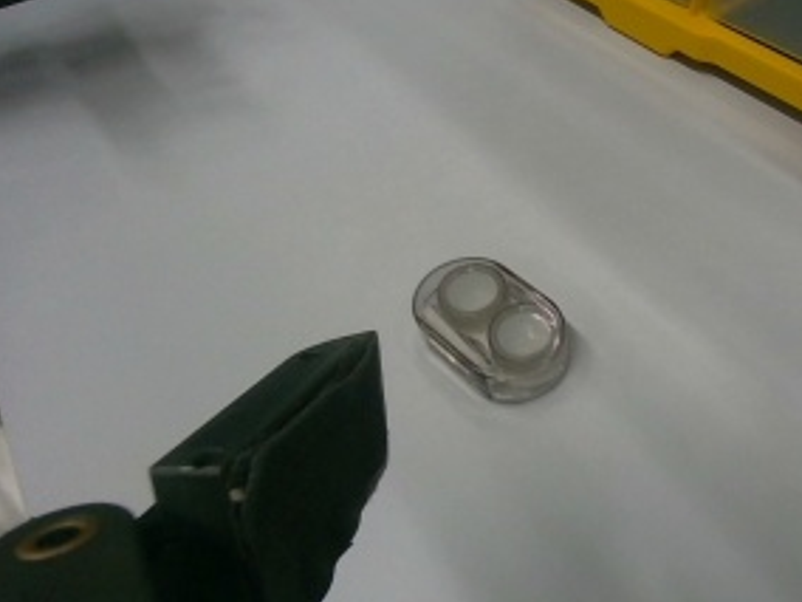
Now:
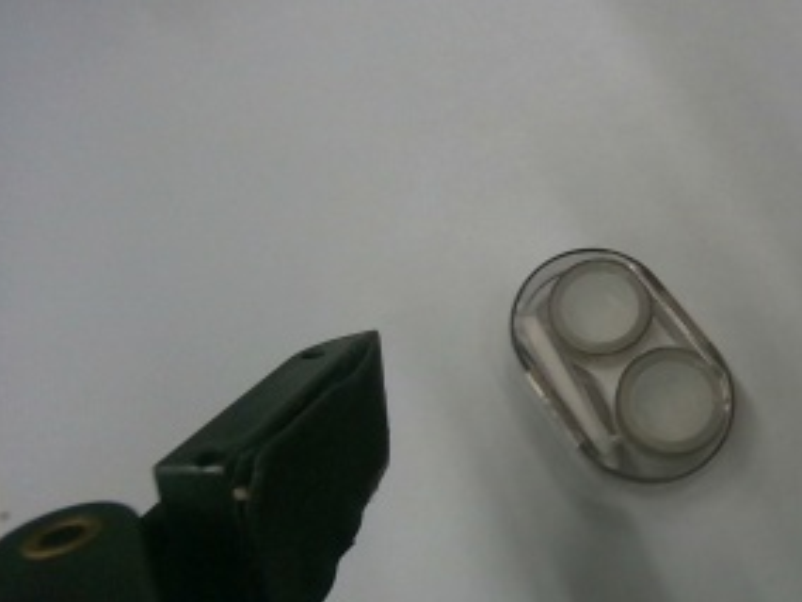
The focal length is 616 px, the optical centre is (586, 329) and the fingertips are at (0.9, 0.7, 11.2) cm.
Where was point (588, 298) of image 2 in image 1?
[464, 286]
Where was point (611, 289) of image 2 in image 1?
[478, 279]
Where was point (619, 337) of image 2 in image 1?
[487, 305]
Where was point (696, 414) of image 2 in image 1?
[539, 336]
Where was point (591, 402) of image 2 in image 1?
[472, 344]
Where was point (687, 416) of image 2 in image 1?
[534, 338]
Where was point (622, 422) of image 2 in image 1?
[494, 351]
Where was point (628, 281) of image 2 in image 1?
[488, 273]
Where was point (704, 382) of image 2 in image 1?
[541, 317]
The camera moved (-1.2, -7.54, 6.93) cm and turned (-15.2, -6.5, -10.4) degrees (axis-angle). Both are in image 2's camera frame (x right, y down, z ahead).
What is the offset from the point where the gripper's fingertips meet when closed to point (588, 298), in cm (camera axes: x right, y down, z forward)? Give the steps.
Same point in image 1: (464, 286)
Lens distortion: small
Corrected for the turn = (464, 286) rotated by (15.2, 6.5, 10.4) degrees = (556, 101)
Shift in y = 101 − 298 = -197 px
Pixels from centre = 101 − 329 = -228 px
Depth = (focal length × move down − pixels from centre × move ahead) ÷ shift = (616 × (-7.54) − (-228) × 6.93) ÷ (-197) = (-4644.64 − (-1580.04)) ÷ (-197) = -3064.6 ÷ (-197) = 15.6 cm
Right of the camera = (x − centre x) × depth ÷ focal length = (588 − 586) × 15.6 ÷ 616 = 0.1 cm
Down from the camera = (y − centre y) × depth ÷ focal length = (298 − 329) × 15.6 ÷ 616 = -0.8 cm
Offset = (right, down, depth) − fingertips = (0.1, -0.8, 15.6) − (0.9, 0.7, 11.2) = (-0.8, -1.5, 4.4) cm
Is that point where the fingertips would close? no
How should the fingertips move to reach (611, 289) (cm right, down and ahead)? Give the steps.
Same point in image 1: (478, 279)
Lens distortion: small
Corrected for the turn = (478, 279) rotated by (15.2, 6.5, 10.4) degrees = (571, 96)
Shift in y = 96 − 289 = -193 px
Pixels from centre = 96 − 329 = -233 px
Depth = (focal length × move down − pixels from centre × move ahead) ÷ shift = (616 × (-7.54) − (-233) × 6.93) ÷ (-193) = (-4644.64 − (-1614.69)) ÷ (-193) = -3029.95 ÷ (-193) = 15.7 cm
Right of the camera = (x − centre x) × depth ÷ focal length = (611 − 586) × 15.7 ÷ 616 = 0.6 cm
Down from the camera = (y − centre y) × depth ÷ focal length = (289 − 329) × 15.7 ÷ 616 = -1.0 cm
Offset = (right, down, depth) − fingertips = (0.6, -1.0, 15.7) − (0.9, 0.7, 11.2) = (-0.3, -1.7, 4.5) cm
Is that point where the fingertips would close? no
